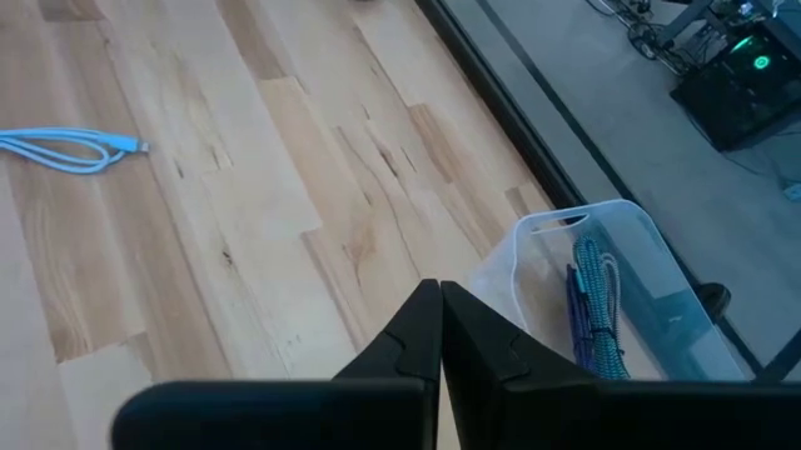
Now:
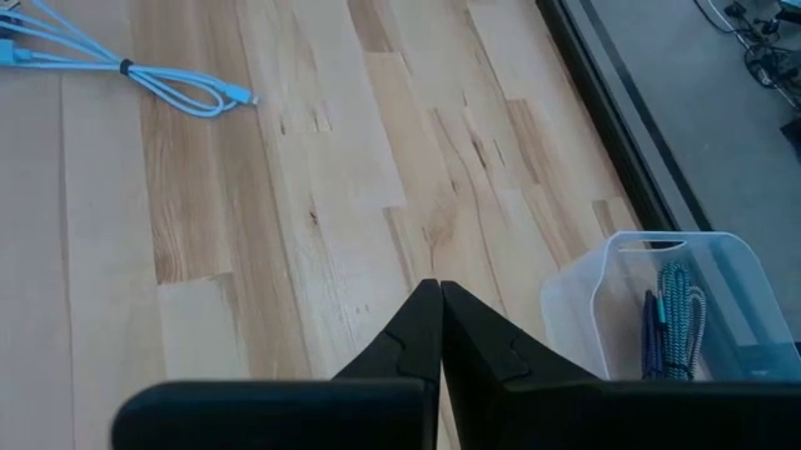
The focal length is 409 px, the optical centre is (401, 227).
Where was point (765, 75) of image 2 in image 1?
[648, 49]
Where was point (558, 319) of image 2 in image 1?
hidden
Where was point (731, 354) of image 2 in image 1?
[649, 307]
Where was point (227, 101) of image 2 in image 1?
[112, 153]
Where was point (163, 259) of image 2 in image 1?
[61, 334]
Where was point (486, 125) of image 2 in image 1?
[391, 134]
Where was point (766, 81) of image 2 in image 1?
[650, 54]
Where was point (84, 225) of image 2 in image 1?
out of view
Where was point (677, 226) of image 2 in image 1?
[584, 200]
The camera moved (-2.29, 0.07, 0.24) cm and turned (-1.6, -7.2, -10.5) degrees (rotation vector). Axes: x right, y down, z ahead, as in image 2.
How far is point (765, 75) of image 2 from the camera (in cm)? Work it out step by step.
In image 1: (648, 49)
Lens distortion: small
Corrected for the turn = (648, 49) rotated by (1.6, 7.2, 10.5) degrees = (762, 76)
Disparity in x = 762 - 765 = -3 px, too small to triangulate
Estimated depth ≈ 231.6 cm
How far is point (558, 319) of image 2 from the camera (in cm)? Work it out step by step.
In image 1: hidden, so can't triangulate
Estimated depth ≈ 30.4 cm
